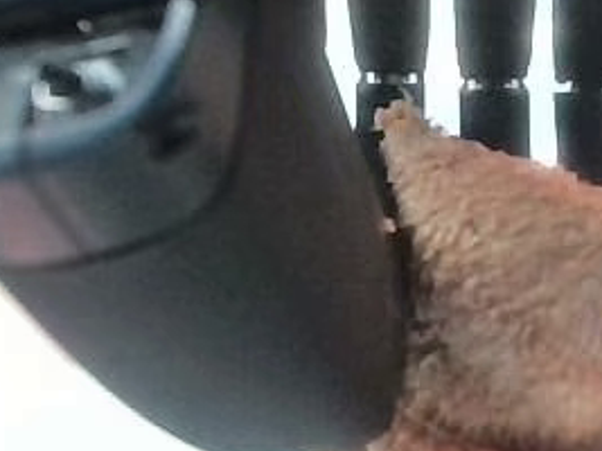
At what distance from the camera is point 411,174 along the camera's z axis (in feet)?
0.277

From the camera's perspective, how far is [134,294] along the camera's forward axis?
62mm

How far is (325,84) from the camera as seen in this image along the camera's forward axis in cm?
6.7

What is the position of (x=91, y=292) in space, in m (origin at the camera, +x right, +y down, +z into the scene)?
(-0.017, 0.005, 0.061)

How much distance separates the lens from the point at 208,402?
2.98 inches

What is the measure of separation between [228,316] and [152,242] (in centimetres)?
1.2

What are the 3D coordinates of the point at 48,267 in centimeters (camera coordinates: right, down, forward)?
(-1.9, 0.3, 5.9)

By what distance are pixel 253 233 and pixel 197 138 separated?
0.44 inches

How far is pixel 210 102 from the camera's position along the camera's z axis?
0.054 m

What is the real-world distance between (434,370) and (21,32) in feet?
0.187

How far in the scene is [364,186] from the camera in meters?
0.075

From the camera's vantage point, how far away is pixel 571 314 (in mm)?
75

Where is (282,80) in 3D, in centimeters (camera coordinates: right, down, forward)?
(-0.2, -1.3, 6.0)

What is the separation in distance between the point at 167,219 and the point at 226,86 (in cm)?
1.1

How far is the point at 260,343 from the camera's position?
0.070 meters

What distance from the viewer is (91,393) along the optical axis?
27.4 cm
